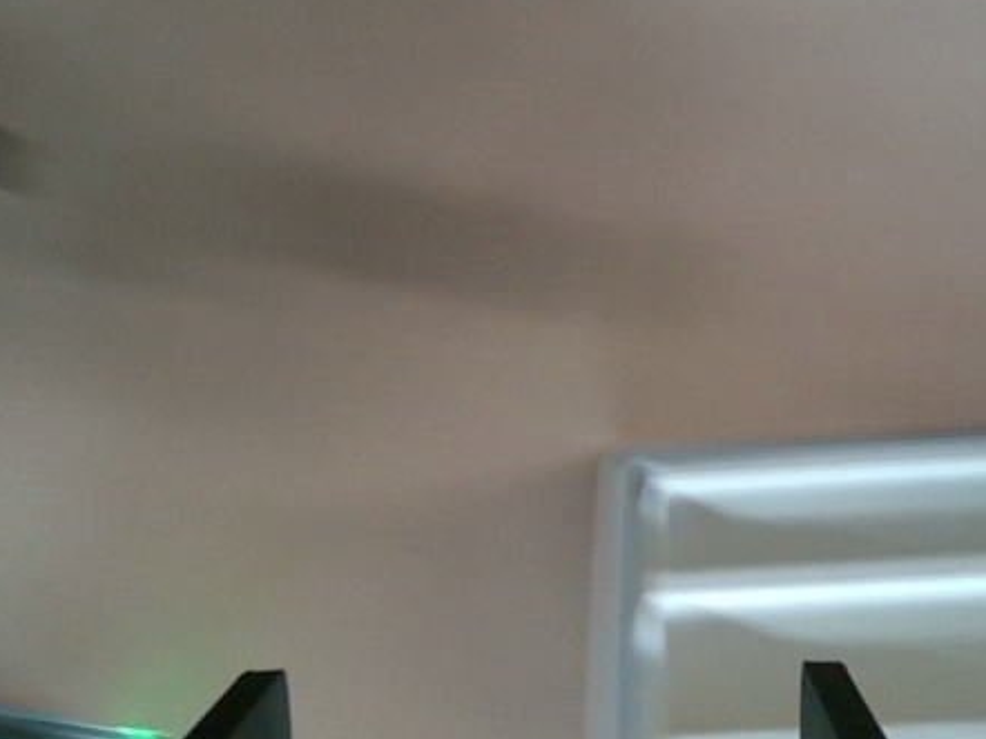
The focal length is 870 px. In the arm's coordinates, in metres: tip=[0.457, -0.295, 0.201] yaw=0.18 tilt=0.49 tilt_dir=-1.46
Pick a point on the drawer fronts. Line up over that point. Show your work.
Drawer fronts: at (955, 592)
Going straight down, the gripper lands at: (593, 229)
Error right in the picture ≈ 0.132 m
Error up in the picture ≈ -0.100 m
Picture right, in the arm's axes = (cos(yaw), sin(yaw)) = (cos(0.18), sin(0.18)) = (0.984, 0.179)
Picture up, in the arm's axes = (-sin(yaw), cos(yaw)) = (-0.179, 0.984)
Move = error right × picture right + error up × picture up = 0.132 × (0.984, 0.179) + (-0.100) × (-0.179, 0.984) = (0.148, -0.075) m
New position = tip + move = (0.457, -0.295) + (0.148, -0.075) = (0.605, -0.370) m
Length of the move = √(0.148² + (-0.075)²) = 0.166 m
Lined up before moving (within 0.02 m)? 0.166 ≥ 0.02, so no
